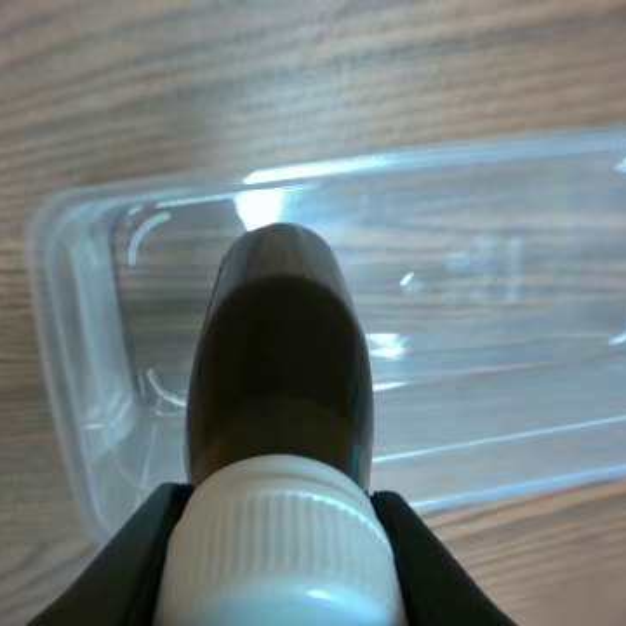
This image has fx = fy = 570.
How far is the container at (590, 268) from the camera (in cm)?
32.8
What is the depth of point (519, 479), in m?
0.336
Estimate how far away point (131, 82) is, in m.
0.258
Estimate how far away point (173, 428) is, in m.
0.299
